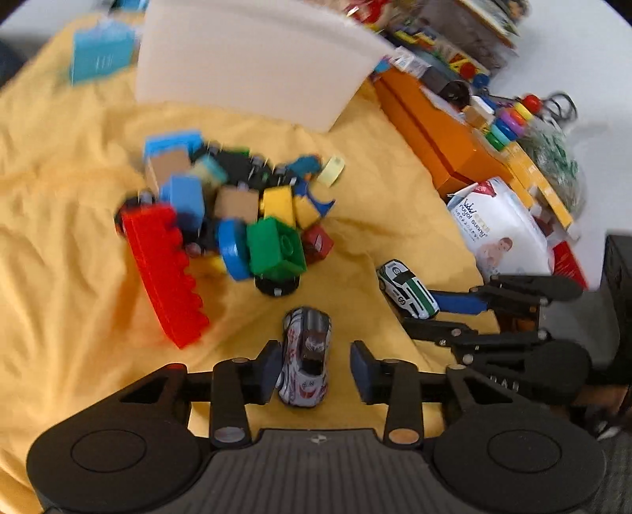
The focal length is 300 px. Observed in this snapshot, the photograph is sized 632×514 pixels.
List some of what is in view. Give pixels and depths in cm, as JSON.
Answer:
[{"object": "yellow cloth", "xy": [71, 245], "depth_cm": 13.6}, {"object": "silver toy car", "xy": [306, 356], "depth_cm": 16.1}, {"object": "orange box", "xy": [431, 131], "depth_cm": 40.4}, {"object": "long red brick", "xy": [166, 269], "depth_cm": 13.6}]

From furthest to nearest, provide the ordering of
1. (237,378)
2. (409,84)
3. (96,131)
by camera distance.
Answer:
(409,84), (96,131), (237,378)

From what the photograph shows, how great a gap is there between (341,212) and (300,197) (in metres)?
0.051

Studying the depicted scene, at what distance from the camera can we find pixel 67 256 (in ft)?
0.431

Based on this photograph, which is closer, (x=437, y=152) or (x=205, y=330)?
(x=205, y=330)

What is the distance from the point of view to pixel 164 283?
0.135 m

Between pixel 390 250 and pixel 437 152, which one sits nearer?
pixel 390 250

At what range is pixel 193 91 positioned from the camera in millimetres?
248

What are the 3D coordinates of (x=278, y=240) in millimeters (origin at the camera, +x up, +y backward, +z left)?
(23, -166, 21)

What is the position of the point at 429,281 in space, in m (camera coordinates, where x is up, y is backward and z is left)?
(0.000, -0.270, -0.109)

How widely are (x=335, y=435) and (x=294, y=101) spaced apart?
336 mm

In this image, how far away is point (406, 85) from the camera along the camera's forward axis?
17.47 inches

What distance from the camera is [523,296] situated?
196mm

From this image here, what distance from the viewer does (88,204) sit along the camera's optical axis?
15.6 cm

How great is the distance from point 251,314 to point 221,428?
0.383 ft

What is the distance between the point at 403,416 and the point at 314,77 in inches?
12.85

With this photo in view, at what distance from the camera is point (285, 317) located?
0.184 metres

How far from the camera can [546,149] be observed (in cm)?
36.1
